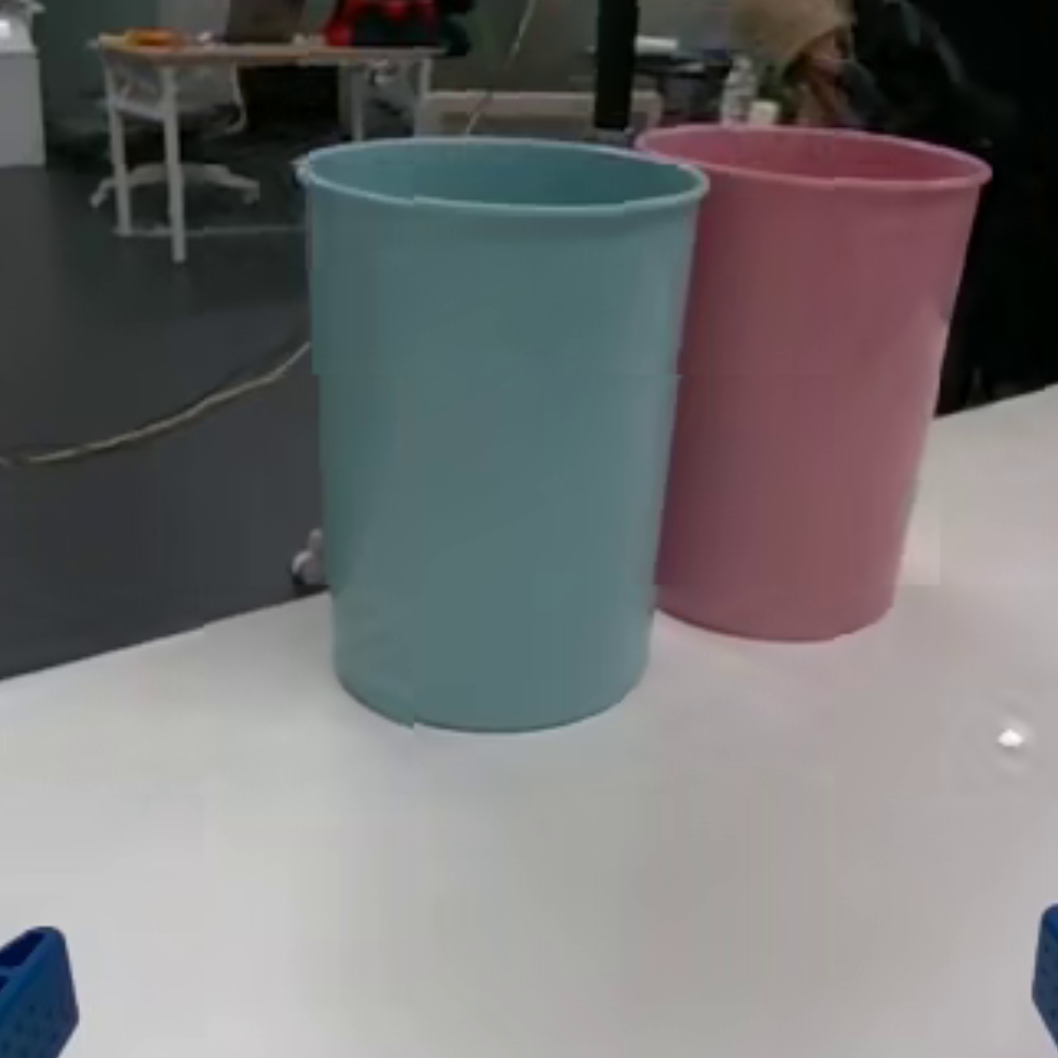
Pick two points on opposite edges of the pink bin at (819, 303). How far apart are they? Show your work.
Actual size ≈ 26.4 cm
Opposite edges: (816, 133), (816, 639)
Size in pixels = 639 − 133 = 506 px
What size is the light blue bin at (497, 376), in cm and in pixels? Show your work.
Actual size ≈ 26.7 cm
Opposite edges: (502, 142), (502, 731)
Size in pixels = 731 − 142 = 589 px
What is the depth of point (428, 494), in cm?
50.3
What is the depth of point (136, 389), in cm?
356.8
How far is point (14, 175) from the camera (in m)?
6.296
